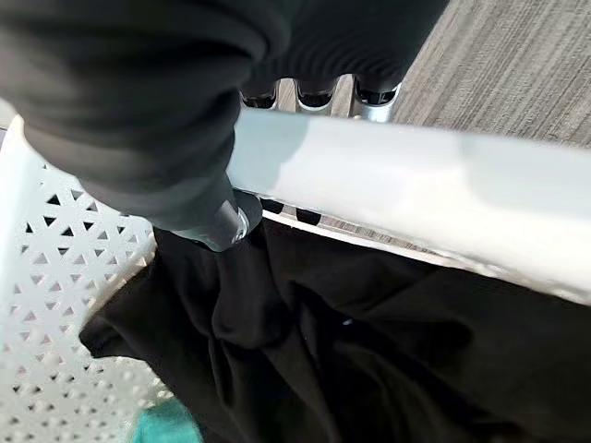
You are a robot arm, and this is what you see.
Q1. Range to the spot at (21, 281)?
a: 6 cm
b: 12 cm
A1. b

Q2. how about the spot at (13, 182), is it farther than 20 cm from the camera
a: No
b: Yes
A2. a

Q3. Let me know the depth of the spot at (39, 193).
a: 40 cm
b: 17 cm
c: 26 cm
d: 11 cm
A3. d

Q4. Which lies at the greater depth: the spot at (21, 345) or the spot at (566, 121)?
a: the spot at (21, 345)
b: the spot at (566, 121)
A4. b

